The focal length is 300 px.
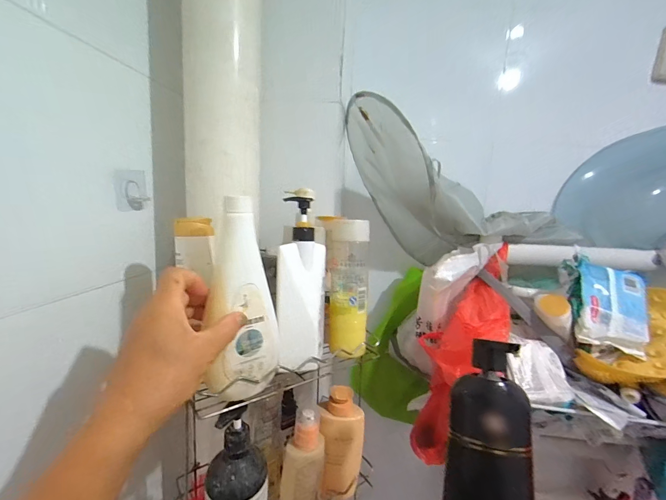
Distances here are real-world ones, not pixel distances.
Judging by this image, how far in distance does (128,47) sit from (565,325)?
2.777 ft

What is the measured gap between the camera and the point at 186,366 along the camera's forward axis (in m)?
0.26

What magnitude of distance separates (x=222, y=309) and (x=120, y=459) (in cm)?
14.1

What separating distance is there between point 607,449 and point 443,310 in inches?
28.03

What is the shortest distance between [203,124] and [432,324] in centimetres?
52.2

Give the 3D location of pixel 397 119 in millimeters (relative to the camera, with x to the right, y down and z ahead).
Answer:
(119, -242, 560)

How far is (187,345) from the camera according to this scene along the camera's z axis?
26.4 centimetres

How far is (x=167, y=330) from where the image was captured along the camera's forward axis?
26.1 cm

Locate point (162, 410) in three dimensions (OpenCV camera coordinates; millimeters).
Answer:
(-132, 125, 234)

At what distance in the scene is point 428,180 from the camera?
58.3cm

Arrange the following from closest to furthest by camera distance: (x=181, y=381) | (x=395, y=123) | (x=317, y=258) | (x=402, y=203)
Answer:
(x=181, y=381), (x=317, y=258), (x=395, y=123), (x=402, y=203)

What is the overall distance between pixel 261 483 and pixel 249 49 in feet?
1.90

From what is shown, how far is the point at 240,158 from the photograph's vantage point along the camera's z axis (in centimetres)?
43.5

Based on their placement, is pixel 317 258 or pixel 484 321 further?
pixel 484 321

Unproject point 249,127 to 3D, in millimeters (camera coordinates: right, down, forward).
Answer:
(-122, -180, 444)

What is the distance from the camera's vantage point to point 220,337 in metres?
0.29

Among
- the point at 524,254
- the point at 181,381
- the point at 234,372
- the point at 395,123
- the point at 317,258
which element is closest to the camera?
the point at 181,381

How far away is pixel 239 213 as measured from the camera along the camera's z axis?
1.057 feet

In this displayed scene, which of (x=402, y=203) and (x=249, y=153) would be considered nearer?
(x=249, y=153)

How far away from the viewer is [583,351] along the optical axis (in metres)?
0.54

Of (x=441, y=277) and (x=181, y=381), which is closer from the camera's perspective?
(x=181, y=381)

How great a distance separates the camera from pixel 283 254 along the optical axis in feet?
1.25

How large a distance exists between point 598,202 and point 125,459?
3.529ft
